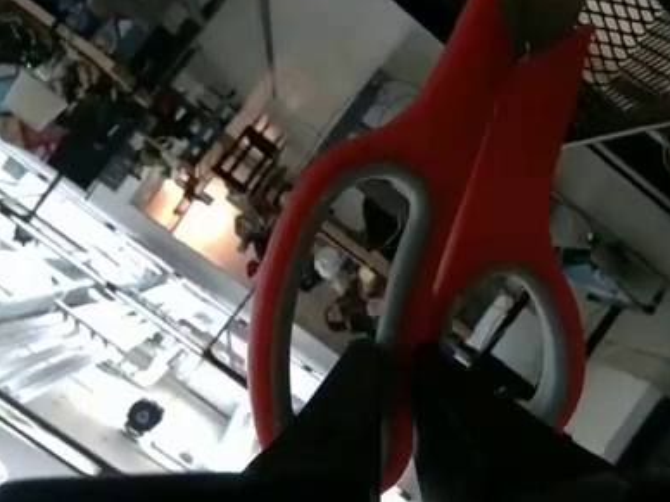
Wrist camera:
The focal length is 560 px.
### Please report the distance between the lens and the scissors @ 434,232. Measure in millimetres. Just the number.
102

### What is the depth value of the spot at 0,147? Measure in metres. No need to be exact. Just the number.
3.75

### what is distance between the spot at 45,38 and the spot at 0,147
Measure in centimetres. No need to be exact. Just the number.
88

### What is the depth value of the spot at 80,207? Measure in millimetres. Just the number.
3838

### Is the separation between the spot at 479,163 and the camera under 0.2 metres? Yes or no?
Yes

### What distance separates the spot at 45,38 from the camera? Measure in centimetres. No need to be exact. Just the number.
330

